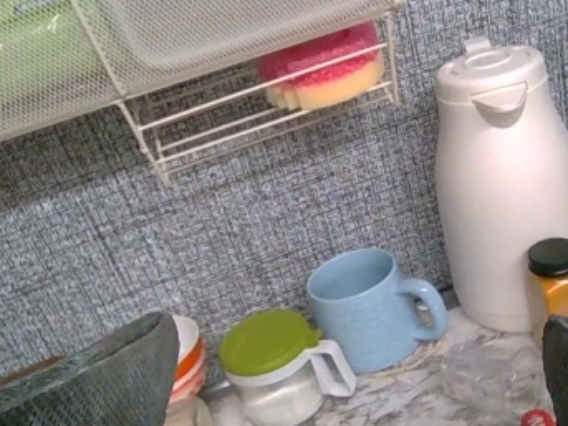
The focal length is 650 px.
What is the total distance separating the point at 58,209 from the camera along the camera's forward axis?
634mm

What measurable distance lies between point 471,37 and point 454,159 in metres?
0.159

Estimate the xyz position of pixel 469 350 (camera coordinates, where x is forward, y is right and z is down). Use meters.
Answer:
(0.597, 0.177, 0.131)

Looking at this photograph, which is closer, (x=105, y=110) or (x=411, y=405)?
(x=411, y=405)

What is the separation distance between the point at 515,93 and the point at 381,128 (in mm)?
182

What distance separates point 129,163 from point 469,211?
0.316 m

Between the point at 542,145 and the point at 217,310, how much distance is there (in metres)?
0.374

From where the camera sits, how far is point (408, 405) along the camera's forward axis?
561 millimetres

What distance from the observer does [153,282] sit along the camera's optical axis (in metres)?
0.679

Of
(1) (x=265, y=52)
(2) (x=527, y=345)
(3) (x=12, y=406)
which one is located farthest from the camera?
(2) (x=527, y=345)

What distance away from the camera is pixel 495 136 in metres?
0.520

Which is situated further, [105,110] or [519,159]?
[105,110]

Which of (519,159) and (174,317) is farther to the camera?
(174,317)

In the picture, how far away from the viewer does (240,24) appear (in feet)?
1.410

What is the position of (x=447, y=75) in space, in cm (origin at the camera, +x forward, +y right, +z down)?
(54.2, 13.9, -11.6)

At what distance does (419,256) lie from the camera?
28.51 inches

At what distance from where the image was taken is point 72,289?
0.666m

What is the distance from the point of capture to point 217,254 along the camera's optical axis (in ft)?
2.231

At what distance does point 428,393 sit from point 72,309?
14.27 inches

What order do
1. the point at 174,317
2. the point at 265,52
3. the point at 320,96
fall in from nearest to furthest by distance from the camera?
the point at 265,52 → the point at 320,96 → the point at 174,317

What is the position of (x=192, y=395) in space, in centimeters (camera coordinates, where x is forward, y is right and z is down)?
(61.7, -8.5, 17.2)

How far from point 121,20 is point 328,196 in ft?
1.048

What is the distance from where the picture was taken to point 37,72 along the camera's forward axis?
1.383 ft
